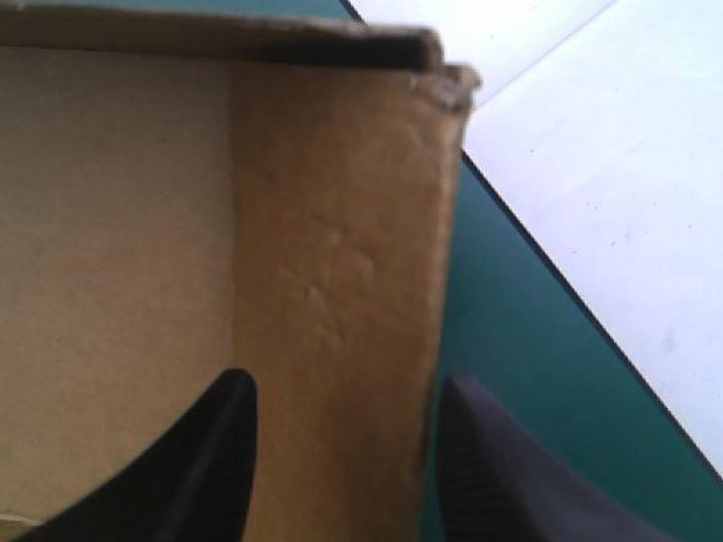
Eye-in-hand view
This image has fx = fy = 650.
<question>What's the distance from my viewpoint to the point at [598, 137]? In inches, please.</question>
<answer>12.6in.</answer>
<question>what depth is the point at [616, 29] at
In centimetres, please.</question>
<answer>31.2cm.</answer>
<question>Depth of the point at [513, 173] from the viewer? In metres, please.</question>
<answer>0.323m.</answer>
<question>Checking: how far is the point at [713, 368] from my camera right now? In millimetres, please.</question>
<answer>333mm.</answer>
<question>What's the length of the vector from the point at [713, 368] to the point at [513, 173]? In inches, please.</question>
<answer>5.4in.</answer>
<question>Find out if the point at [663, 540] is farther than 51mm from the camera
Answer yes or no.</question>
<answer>Yes.</answer>
